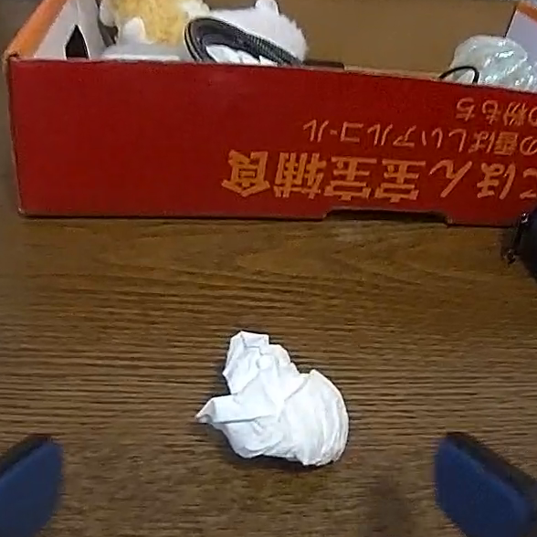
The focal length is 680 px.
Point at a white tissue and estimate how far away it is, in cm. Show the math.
Location: (279, 411)
Edges: (223, 375), (340, 456)
Apparent size = √((340 − 223)² + (456 − 375)²) = 142 px
Actual size ≈ 4.0 cm
Distance from the camera = focal length × actual size ÷ apparent size = 680 × 4.0 ÷ 142 = 19.2 cm
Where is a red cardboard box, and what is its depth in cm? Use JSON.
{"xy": [106, 134], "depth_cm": 26.3}
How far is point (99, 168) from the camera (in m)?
0.272
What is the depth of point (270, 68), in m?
0.251
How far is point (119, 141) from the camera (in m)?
0.265
